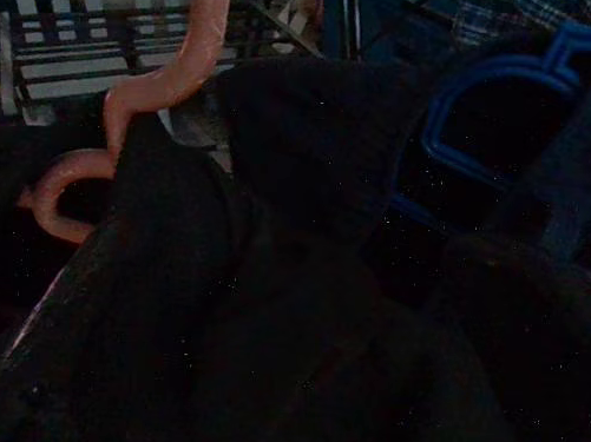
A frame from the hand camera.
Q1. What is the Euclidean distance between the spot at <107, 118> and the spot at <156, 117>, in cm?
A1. 1.1 centimeters

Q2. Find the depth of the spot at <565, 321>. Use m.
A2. 0.071 meters

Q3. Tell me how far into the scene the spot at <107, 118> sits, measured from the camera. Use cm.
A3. 11.0 centimeters

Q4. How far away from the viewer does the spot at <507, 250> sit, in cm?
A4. 8.6 centimeters

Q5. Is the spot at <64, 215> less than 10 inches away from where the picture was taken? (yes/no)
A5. yes

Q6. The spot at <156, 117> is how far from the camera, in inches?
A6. 4.4 inches

